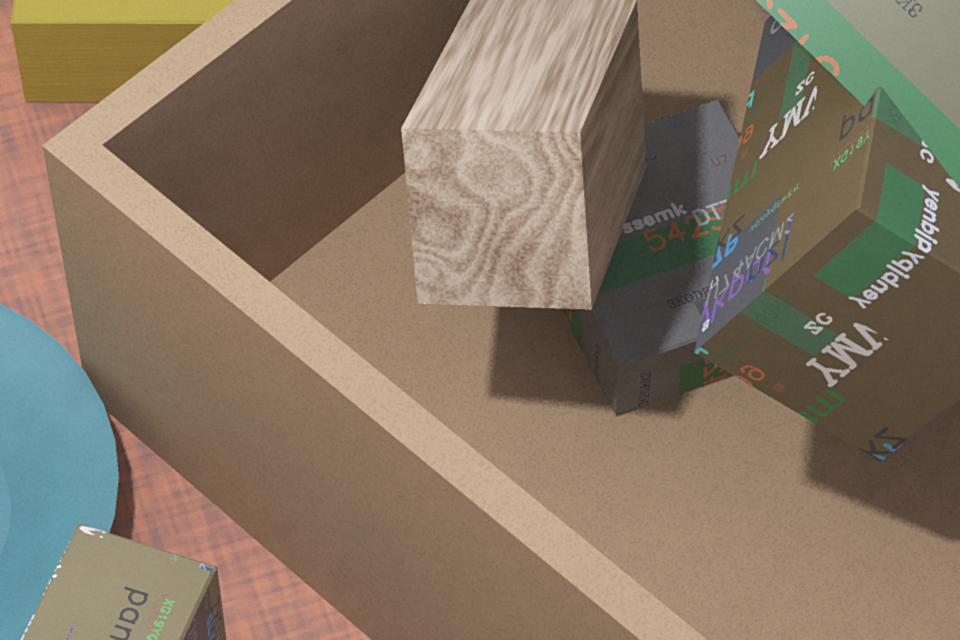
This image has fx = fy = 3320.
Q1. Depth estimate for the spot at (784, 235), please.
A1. 0.879 metres

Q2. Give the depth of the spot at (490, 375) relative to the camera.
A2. 0.988 metres

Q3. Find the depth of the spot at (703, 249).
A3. 0.982 metres

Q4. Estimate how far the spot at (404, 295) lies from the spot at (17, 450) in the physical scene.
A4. 0.126 metres

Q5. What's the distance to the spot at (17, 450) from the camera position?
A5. 0.968 metres

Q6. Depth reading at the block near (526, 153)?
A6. 0.896 metres

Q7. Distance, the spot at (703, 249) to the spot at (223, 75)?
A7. 0.159 metres

